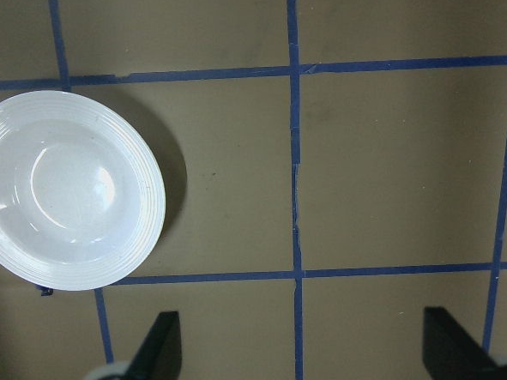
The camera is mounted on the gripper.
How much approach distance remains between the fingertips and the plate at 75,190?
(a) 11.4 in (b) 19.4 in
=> a
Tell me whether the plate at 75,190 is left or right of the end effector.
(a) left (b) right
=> a
